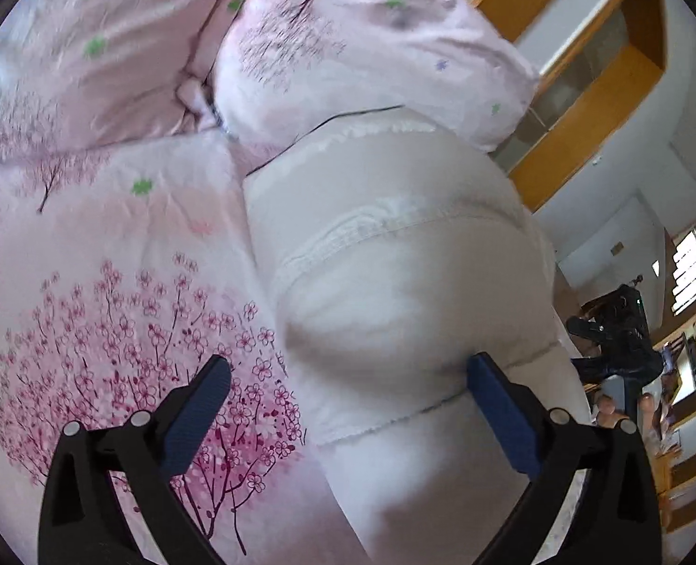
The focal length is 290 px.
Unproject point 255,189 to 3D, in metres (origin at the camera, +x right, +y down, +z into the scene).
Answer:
(-0.076, -0.077, 0.222)

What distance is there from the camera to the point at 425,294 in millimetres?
126

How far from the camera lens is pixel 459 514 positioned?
87 millimetres

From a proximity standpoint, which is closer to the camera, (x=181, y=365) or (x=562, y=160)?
(x=181, y=365)

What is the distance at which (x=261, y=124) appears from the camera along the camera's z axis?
30.7cm

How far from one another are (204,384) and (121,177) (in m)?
0.27

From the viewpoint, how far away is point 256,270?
0.24 metres

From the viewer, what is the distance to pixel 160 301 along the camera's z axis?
0.604 ft

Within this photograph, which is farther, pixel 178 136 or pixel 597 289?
pixel 597 289

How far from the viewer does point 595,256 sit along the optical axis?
103.11 inches

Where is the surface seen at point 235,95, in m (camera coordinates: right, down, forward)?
(-0.137, -0.225, 0.276)

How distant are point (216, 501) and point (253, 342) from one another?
121mm

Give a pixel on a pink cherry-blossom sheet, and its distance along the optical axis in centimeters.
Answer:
(117, 300), 16.5 centimeters

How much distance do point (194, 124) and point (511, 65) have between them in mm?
491

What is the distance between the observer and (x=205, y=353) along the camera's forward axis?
18.2cm

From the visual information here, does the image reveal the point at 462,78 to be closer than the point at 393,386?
No

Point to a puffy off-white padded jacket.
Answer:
(398, 263)

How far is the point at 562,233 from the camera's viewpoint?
207.4cm

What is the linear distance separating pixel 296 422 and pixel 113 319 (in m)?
0.15
